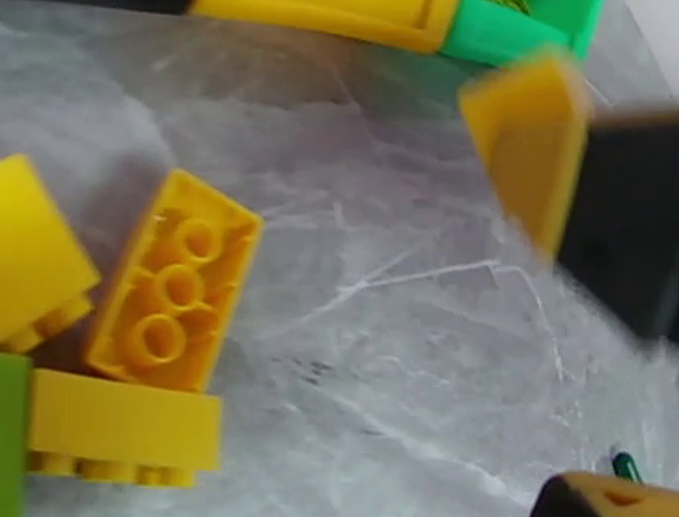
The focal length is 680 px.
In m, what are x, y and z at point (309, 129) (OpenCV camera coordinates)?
(-0.012, -0.050, 0.260)

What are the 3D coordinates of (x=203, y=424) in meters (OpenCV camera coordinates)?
(-0.033, 0.042, 0.163)

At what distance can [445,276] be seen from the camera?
281mm

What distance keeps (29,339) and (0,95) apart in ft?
0.284

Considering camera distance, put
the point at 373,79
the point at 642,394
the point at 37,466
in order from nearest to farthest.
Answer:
the point at 37,466
the point at 373,79
the point at 642,394

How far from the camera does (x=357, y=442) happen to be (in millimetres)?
228

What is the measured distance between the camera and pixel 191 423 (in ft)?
0.528

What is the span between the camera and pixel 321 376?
22.8cm

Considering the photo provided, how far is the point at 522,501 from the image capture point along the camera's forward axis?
10.60 inches

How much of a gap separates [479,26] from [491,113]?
12.5 centimetres

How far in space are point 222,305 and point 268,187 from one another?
0.063 meters

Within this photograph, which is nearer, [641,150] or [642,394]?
[641,150]

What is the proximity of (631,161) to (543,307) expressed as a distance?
0.182 meters

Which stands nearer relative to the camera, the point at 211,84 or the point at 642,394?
the point at 211,84

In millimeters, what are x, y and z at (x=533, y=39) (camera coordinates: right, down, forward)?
(101, -108, 320)

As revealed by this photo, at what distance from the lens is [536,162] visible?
6.50 inches

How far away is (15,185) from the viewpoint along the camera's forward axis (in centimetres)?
15.0

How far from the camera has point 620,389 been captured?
0.343 m

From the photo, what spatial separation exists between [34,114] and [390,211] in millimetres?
144

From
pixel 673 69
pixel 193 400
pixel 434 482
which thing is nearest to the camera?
pixel 193 400

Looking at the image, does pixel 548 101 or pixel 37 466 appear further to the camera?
pixel 548 101

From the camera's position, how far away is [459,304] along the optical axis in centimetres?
28.1

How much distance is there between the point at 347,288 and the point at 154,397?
104 mm
